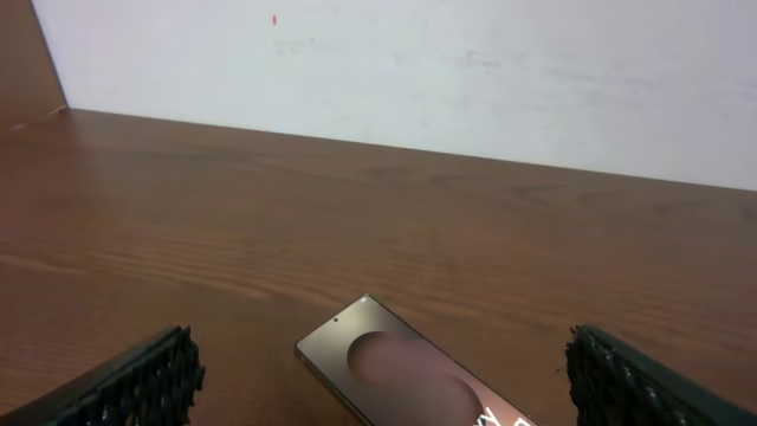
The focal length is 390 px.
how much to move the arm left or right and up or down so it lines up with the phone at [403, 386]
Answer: right 1.5 centimetres / down 14.3 centimetres
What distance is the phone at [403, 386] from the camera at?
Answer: approximately 25.6 centimetres
